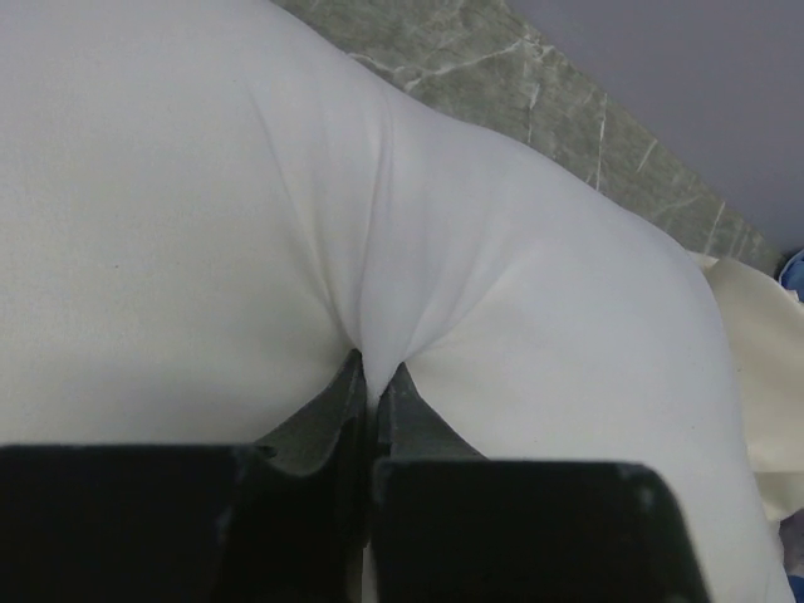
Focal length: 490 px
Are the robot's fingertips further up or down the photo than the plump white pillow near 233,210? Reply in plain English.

In the photo, the robot's fingertips appear further down.

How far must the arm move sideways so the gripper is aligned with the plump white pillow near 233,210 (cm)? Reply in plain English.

With respect to the gripper tips, the lateral displacement of the plump white pillow near 233,210 is 5.6 centimetres to the left.

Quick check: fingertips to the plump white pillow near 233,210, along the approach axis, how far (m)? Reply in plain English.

Moving straight along its axis, the tool tip reaches the level of the plump white pillow near 233,210 after 0.059 metres.

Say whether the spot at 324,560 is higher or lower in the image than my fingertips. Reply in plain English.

The spot at 324,560 is lower in the image.

